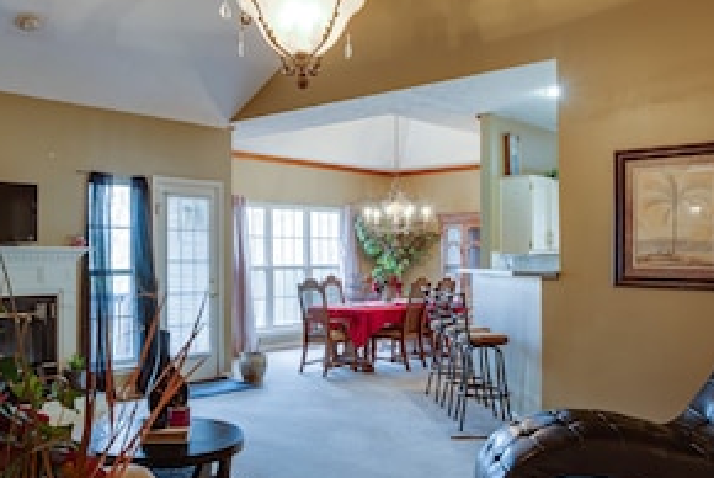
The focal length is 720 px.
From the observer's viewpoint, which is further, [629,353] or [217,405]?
[217,405]

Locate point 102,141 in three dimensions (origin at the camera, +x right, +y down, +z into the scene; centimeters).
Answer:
(-235, -89, 648)

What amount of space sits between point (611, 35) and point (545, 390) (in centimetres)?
238

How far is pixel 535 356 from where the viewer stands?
5455 millimetres

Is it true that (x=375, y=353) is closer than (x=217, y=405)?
No

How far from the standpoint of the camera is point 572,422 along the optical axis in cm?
374

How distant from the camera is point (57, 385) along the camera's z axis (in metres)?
1.01

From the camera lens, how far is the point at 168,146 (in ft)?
23.0

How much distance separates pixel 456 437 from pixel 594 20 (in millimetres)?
2968

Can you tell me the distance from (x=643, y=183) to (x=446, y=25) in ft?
6.24

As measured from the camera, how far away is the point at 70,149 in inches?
246

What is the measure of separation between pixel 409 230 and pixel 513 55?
5937 mm

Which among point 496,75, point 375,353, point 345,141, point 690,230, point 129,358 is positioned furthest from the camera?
point 345,141

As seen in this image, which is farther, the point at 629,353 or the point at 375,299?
the point at 375,299

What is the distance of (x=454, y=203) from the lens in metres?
11.4

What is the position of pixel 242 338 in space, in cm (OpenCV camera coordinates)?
(-143, 123, 873)

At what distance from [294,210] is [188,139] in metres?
3.53

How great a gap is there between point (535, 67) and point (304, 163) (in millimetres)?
5733

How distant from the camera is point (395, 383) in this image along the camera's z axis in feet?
24.3

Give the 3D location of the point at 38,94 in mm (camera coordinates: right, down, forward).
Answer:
(-2720, -1218, 5973)

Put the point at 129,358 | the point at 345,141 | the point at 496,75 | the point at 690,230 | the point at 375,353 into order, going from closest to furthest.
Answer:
the point at 690,230 < the point at 496,75 < the point at 129,358 < the point at 375,353 < the point at 345,141

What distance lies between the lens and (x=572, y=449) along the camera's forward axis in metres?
3.63

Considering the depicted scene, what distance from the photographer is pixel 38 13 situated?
16.8 ft
